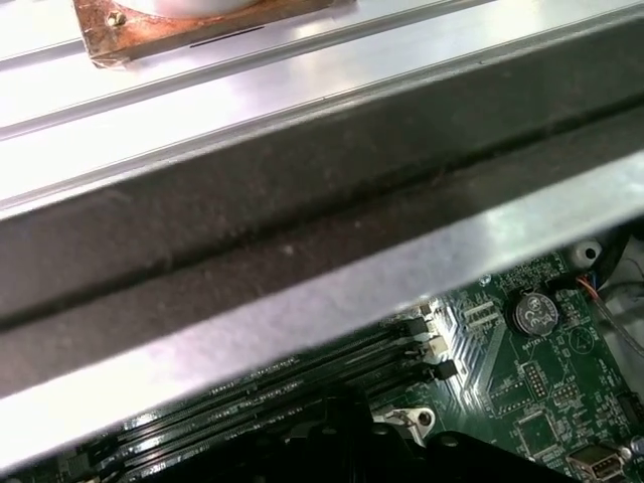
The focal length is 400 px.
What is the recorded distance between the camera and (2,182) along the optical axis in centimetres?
20.2

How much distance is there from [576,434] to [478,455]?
0.126 meters

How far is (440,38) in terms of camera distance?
24.0 cm

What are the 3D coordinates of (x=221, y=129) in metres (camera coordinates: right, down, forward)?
(-0.055, -0.064, 0.219)

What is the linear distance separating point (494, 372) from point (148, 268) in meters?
0.184

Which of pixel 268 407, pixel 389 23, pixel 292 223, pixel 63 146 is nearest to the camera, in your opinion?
pixel 292 223

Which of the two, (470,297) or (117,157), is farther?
(117,157)

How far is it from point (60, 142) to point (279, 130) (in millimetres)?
226

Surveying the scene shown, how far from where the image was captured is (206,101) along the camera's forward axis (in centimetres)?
22.1

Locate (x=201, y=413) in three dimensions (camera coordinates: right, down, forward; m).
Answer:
(-0.051, 0.070, 0.166)

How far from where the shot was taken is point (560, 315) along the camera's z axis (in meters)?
0.188

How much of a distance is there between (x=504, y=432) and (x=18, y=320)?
19.4 centimetres

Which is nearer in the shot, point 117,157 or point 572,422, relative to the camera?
point 572,422

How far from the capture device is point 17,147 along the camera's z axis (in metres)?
0.207

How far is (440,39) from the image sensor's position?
0.786ft

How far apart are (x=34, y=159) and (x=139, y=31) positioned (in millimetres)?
88

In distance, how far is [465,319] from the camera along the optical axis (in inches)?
7.25

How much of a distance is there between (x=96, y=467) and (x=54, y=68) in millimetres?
203

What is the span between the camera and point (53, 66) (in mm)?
216

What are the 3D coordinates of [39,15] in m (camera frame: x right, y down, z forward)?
(-0.159, -0.130, 0.222)

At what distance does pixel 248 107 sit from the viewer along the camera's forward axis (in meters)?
0.222

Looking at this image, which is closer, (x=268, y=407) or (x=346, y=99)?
(x=268, y=407)

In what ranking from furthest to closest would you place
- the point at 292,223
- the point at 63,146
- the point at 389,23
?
the point at 389,23 → the point at 63,146 → the point at 292,223
